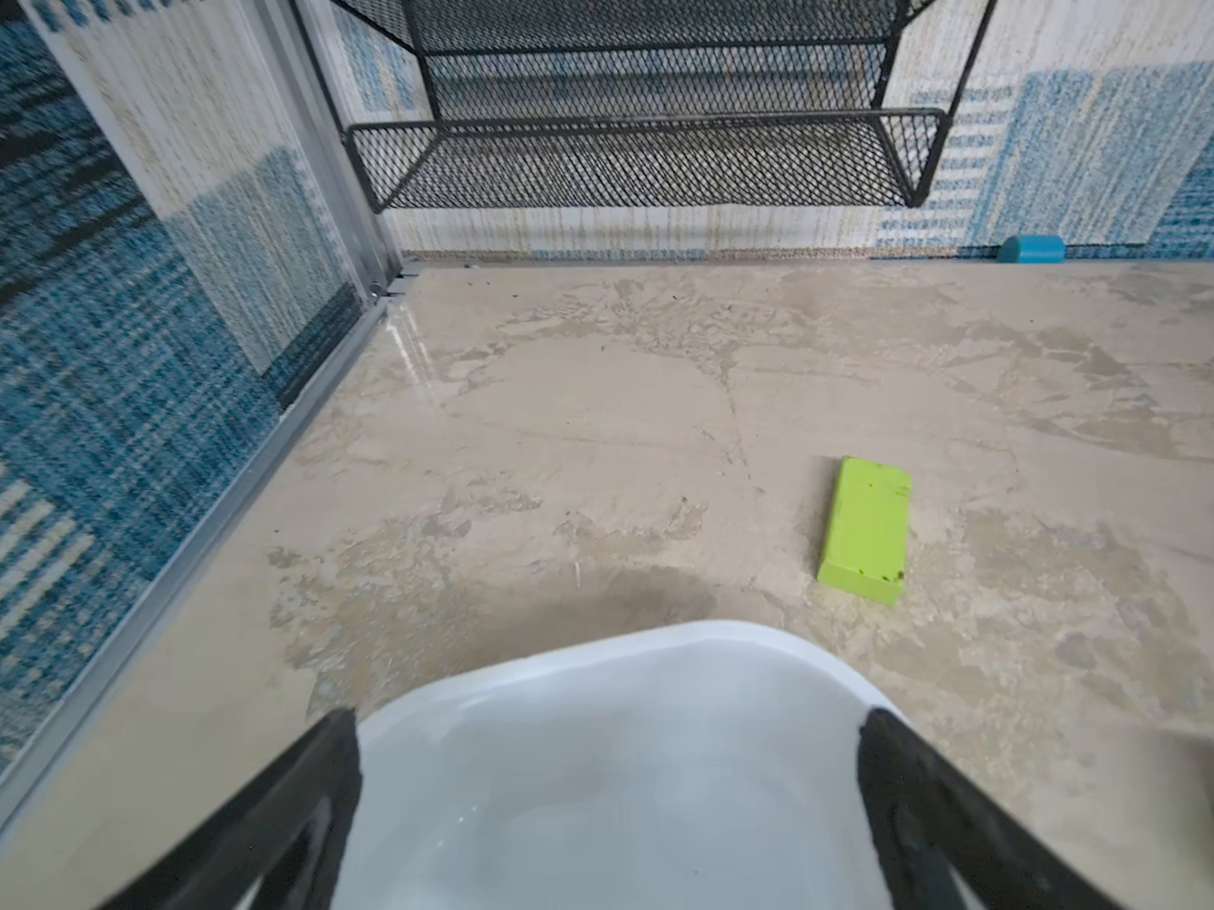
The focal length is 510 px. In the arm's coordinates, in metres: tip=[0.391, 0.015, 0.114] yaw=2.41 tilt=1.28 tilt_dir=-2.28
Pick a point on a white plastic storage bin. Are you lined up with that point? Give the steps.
White plastic storage bin: at (637, 769)
Where the gripper would land, going straight down: (631, 837)
Error right in the image ≈ 0.002 m
Error up in the image ≈ 0.017 m
Image right, in the arm's axes = (cos(yaw), sin(yaw)) = (cos(2.41), sin(2.41)) = (-0.744, 0.668)
Image up, in the arm's axes = (-sin(yaw), cos(yaw)) = (-0.668, -0.744)
Move = error right × image right + error up × image up = 0.002 × (-0.744, 0.668) + 0.017 × (-0.668, -0.744) = (-0.013, -0.011) m
Target = tip + move = (0.391, 0.015) + (-0.013, -0.011) = (0.378, 0.004) m
Length of the move = √((-0.013)² + (-0.011)²) = 0.017 m
Lined up (within 0.02 m)? 0.017 < 0.02, so yes
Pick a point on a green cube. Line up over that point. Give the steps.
Green cube: at (865, 547)
Where the gripper would land, going straight down: (631, 837)
Error right in the image ≈ 0.097 m
Error up in the image ≈ 0.086 m
Image right, in the arm's axes = (cos(yaw), sin(yaw)) = (cos(2.41), sin(2.41)) = (-0.744, 0.668)
Image up, in the arm's axes = (-sin(yaw), cos(yaw)) = (-0.668, -0.744)
Move = error right × image right + error up × image up = 0.097 × (-0.744, 0.668) + 0.086 × (-0.668, -0.744) = (-0.130, 0.001) m
Target = tip + move = (0.391, 0.015) + (-0.130, 0.001) = (0.261, 0.016) m
Length of the move = √((-0.130)² + 0.001²) = 0.130 m
Lined up already (within 0.02 m)? 0.130 ≥ 0.02, so no
